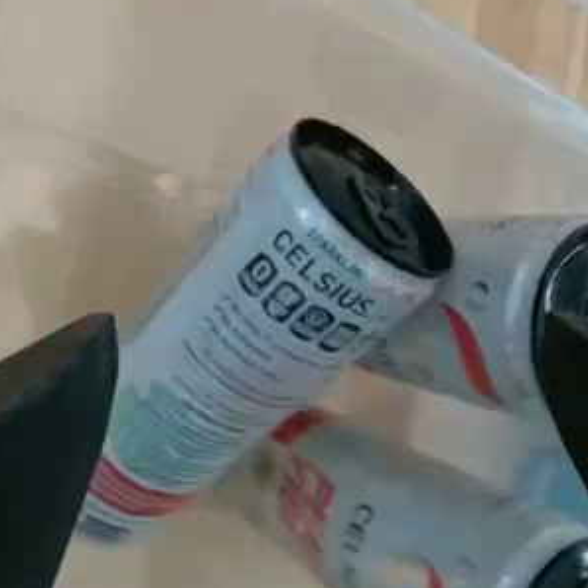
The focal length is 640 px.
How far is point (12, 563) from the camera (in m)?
0.07
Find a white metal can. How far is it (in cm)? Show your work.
Position in the image: (237, 354)
Endpoints: (176, 288), (300, 407)
Size in pixels = sqrt((300 - 176)^2 + (407 - 288)^2) = 172 px
Physical size: about 4.9 cm
Depth = focal length * physical size / size in pixels = 640 * 4.9 / 172 = 18.2 cm
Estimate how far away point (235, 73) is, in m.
0.28
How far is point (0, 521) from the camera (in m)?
0.07
